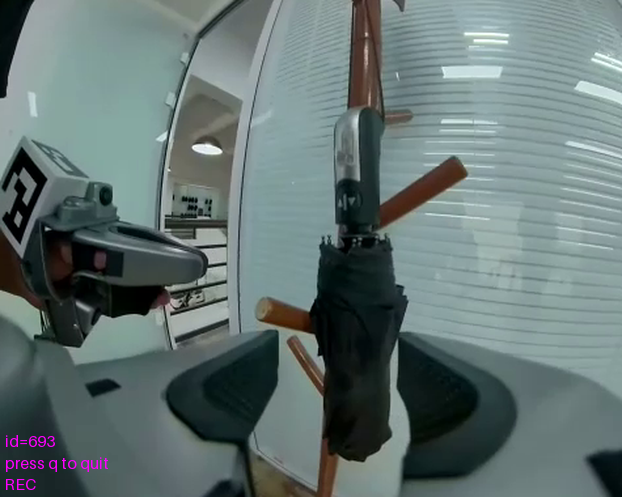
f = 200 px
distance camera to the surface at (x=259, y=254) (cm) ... 50
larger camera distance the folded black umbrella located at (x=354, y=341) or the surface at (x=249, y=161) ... surface at (x=249, y=161)
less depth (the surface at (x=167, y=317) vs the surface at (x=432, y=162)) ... surface at (x=432, y=162)
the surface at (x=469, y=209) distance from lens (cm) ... 24
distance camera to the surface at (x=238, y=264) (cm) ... 53
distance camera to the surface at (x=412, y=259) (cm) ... 30
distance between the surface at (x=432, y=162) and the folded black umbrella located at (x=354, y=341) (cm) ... 30
